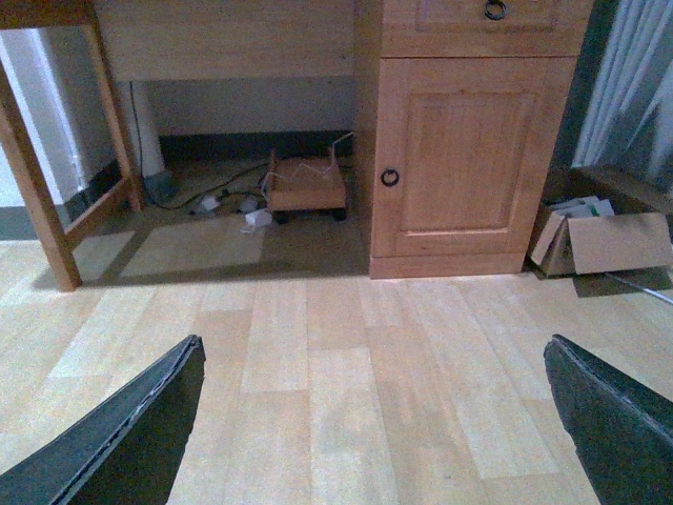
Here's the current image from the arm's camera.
Identify whichever of the spot at column 554, row 347 and the spot at column 435, row 162 lies farther from the camera.
spot at column 435, row 162
Identify whichever of the spot at column 403, row 135 and the spot at column 299, row 432 lies farther from the camera.
spot at column 403, row 135
Identify whichever of the spot at column 359, row 463 and the spot at column 398, row 112 lies farther from the camera.
spot at column 398, row 112
What's the distance to the spot at column 100, row 352 from the camera position (centimetres)?
86.8
What's the spatial distance between the spot at column 398, row 112 and the spot at column 299, row 432 (centimetres)?
66.9
Please give distance of the spot at column 435, row 162 from the spot at column 403, row 135. In centimetres, please.
10.1
